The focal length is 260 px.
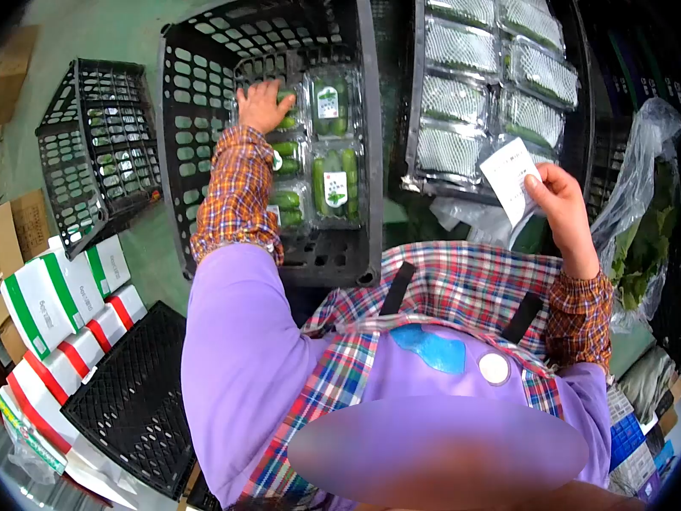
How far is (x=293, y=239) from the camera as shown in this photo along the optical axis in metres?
0.547

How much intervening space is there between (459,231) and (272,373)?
57.6cm

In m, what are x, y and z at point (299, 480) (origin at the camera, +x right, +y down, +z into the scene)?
(-0.022, 0.127, 0.105)

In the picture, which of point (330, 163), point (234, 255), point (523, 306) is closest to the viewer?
point (234, 255)

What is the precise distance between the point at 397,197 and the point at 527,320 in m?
0.381

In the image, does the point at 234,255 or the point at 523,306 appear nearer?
the point at 234,255

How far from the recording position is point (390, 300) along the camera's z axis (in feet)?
1.526

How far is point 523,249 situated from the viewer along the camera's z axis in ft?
1.827

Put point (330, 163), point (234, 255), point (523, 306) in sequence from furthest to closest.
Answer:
point (330, 163) > point (523, 306) > point (234, 255)

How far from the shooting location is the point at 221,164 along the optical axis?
0.331 m

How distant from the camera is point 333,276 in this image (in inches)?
15.33

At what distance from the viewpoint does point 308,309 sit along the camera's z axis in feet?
1.194

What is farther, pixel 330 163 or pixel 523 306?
pixel 330 163

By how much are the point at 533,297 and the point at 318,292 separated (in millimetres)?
326

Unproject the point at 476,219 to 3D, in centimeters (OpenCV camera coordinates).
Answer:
(28.0, -7.4, 48.3)

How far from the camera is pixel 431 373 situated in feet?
0.645

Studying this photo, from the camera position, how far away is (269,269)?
251 millimetres

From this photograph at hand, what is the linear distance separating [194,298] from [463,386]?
249mm

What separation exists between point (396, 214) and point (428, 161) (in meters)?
0.170

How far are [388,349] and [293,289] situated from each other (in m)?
0.199

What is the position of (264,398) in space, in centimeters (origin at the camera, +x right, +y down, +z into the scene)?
(-4.5, 8.4, 13.3)

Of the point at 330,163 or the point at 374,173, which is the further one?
the point at 330,163

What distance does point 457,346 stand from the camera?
8.72 inches
